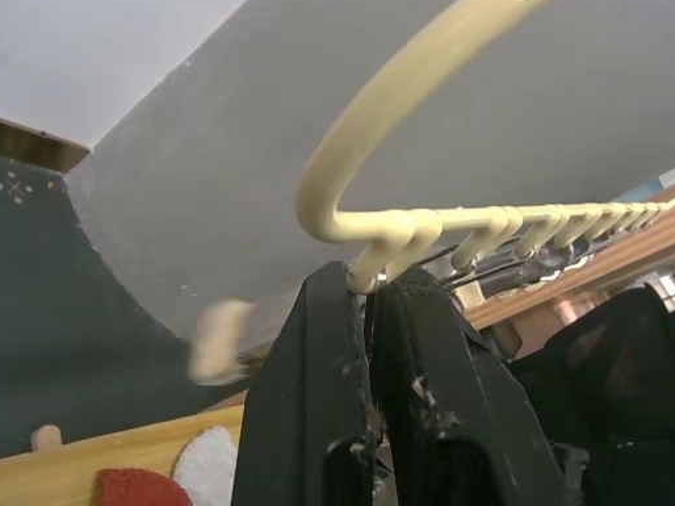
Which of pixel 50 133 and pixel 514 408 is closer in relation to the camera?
pixel 514 408

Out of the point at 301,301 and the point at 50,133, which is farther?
the point at 50,133

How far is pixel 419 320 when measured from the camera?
0.07 metres

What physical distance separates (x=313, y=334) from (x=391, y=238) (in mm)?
19

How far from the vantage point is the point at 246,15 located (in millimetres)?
893

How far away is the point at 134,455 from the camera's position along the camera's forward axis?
278 millimetres

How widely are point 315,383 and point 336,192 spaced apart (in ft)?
0.08

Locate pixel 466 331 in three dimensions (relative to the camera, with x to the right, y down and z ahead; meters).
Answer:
(0.018, 0.011, 0.073)

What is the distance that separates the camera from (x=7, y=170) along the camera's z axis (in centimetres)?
98.9

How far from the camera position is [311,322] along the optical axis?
0.07m

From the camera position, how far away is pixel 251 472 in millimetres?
60

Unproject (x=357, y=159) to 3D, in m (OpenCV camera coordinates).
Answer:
(0.002, -0.011, 0.063)

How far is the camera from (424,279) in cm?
8.2

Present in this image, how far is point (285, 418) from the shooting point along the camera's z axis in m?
0.06

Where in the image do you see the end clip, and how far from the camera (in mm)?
(364, 279), 82 mm

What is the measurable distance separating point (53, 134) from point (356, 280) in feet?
3.73

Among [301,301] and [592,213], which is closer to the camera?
[301,301]

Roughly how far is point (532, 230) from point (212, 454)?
0.898 ft
